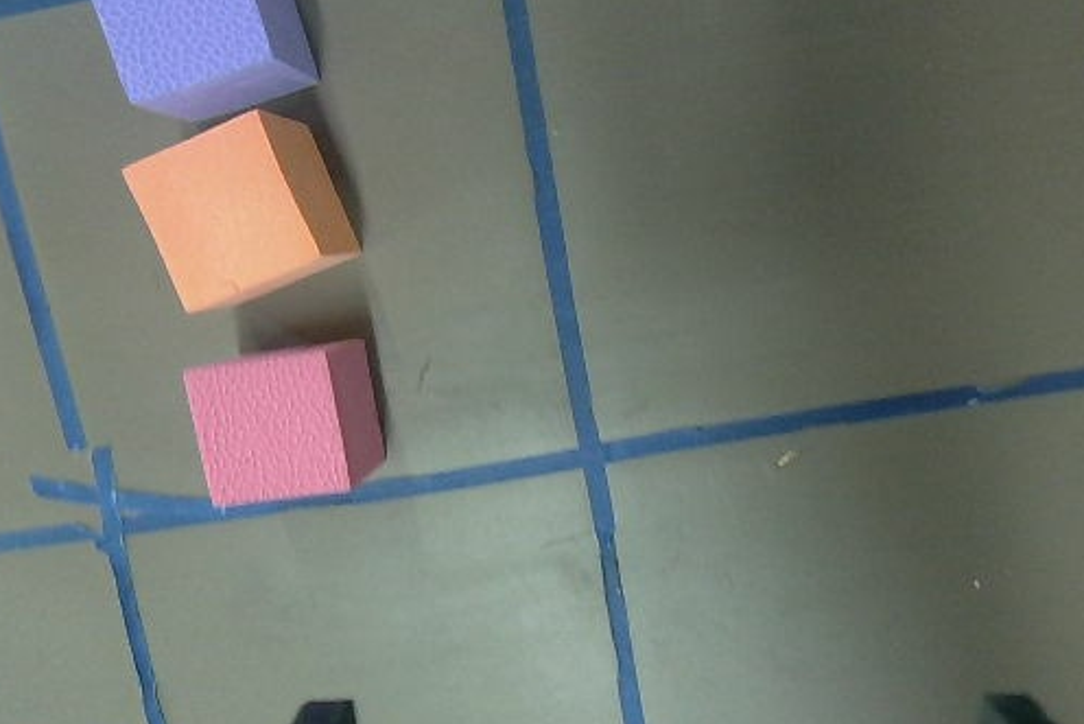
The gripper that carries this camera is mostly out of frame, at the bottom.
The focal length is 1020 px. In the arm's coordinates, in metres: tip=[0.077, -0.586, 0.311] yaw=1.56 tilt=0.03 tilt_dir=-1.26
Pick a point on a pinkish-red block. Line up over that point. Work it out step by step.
Pinkish-red block: at (285, 418)
Where the gripper would land: (652, 402)
Error right in the picture ≈ -0.148 m
Error up in the picture ≈ 0.004 m
Picture right, in the arm's axes = (cos(yaw), sin(yaw)) = (cos(1.56), sin(1.56)) = (0.011, 1.000)
Picture up, in the arm's axes = (-sin(yaw), cos(yaw)) = (-1.000, 0.011)
Move = error right × picture right + error up × picture up = -0.148 × (0.011, 1.000) + 0.004 × (-1.000, 0.011) = (-0.006, -0.148) m
Goal = tip + move = (0.077, -0.586) + (-0.006, -0.148) = (0.071, -0.734) m
Distance to move = √((-0.006)² + (-0.148)²) = 0.148 m
Lined up already (within 0.02 m)? 0.148 ≥ 0.02, so no
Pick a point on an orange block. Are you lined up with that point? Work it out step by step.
Orange block: at (241, 206)
Where the gripper would land: (652, 402)
Error right in the picture ≈ -0.157 m
Error up in the picture ≈ 0.087 m
Picture right, in the arm's axes = (cos(yaw), sin(yaw)) = (cos(1.56), sin(1.56)) = (0.011, 1.000)
Picture up, in the arm's axes = (-sin(yaw), cos(yaw)) = (-1.000, 0.011)
Move = error right × picture right + error up × picture up = -0.157 × (0.011, 1.000) + 0.087 × (-1.000, 0.011) = (-0.089, -0.156) m
Goal = tip + move = (0.077, -0.586) + (-0.089, -0.156) = (-0.012, -0.742) m
Distance to move = √((-0.089)² + (-0.156)²) = 0.180 m
Lined up (within 0.02 m)? 0.180 ≥ 0.02, so no
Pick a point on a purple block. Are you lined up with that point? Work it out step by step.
Purple block: at (204, 25)
Where the gripper would land: (652, 402)
Error right in the picture ≈ -0.163 m
Error up in the picture ≈ 0.152 m
Picture right, in the arm's axes = (cos(yaw), sin(yaw)) = (cos(1.56), sin(1.56)) = (0.011, 1.000)
Picture up, in the arm's axes = (-sin(yaw), cos(yaw)) = (-1.000, 0.011)
Move = error right × picture right + error up × picture up = -0.163 × (0.011, 1.000) + 0.152 × (-1.000, 0.011) = (-0.154, -0.161) m
Goal = tip + move = (0.077, -0.586) + (-0.154, -0.161) = (-0.077, -0.747) m
Distance to move = √((-0.154)² + (-0.161)²) = 0.223 m
Lined up (within 0.02 m)? 0.223 ≥ 0.02, so no
